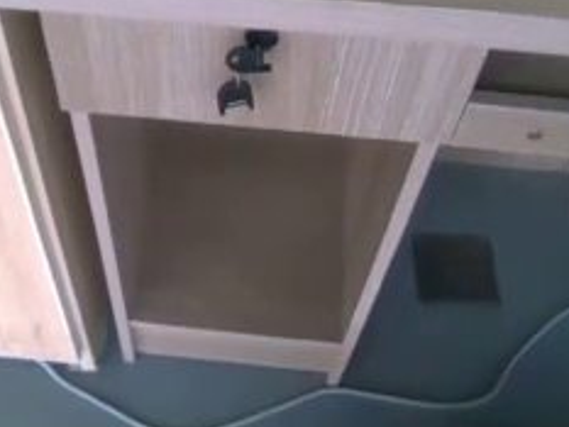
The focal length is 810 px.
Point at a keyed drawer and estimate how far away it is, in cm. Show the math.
Pixel: (372, 89)
Edge pixels: (53, 64), (460, 94)
Size in pixels = √((460 - 53)² + (94 - 64)²) = 408 px
True size ≈ 28.1 cm
Distance from the camera = focal length × true size / size in pixels = 810 × 28.1 / 408 = 55.8 cm
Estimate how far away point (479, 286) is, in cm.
114.8
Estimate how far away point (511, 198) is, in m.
1.228
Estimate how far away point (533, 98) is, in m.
0.564
